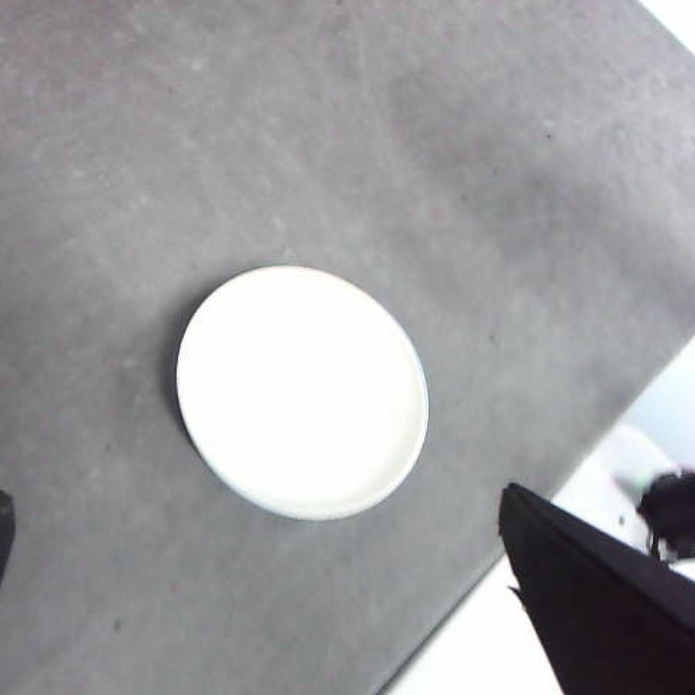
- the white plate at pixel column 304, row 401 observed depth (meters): 0.52
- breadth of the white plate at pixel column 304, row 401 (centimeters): 20
